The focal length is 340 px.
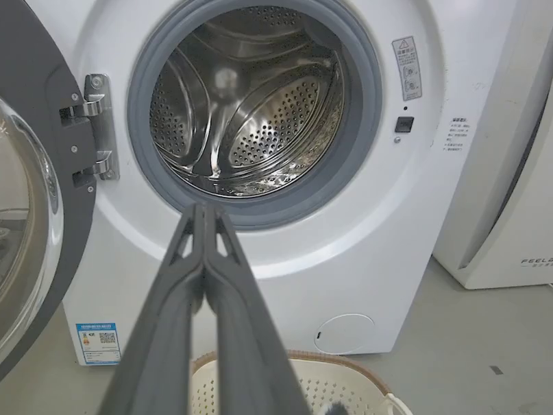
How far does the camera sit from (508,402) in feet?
2.291

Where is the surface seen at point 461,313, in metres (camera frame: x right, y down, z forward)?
(0.438, 0.254, 0.897)

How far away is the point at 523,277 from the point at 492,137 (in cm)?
38.8

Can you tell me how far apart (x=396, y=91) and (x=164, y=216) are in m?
0.369

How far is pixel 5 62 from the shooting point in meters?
0.248

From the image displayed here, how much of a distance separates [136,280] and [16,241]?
0.232 meters

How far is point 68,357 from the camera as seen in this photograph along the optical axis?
2.056 feet

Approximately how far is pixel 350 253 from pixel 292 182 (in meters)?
0.147

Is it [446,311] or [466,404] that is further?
[446,311]

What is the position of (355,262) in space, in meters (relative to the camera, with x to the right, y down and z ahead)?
(0.124, 0.089, 0.582)

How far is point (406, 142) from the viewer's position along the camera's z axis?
51.3 centimetres

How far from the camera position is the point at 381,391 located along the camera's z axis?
1.673ft

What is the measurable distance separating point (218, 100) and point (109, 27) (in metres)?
0.430

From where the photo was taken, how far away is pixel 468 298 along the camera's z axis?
944 mm

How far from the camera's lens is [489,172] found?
85.3 centimetres

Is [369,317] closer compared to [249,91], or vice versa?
[369,317]

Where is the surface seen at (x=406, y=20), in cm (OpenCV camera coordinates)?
(15.7, -22.9, 42.8)

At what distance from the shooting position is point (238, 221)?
518 mm

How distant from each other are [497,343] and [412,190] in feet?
1.704

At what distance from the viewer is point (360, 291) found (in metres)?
0.619

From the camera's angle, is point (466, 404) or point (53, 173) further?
point (466, 404)

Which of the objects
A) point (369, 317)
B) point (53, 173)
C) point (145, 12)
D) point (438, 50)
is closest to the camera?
point (53, 173)

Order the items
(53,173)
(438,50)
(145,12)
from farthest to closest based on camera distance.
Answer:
1. (438,50)
2. (145,12)
3. (53,173)
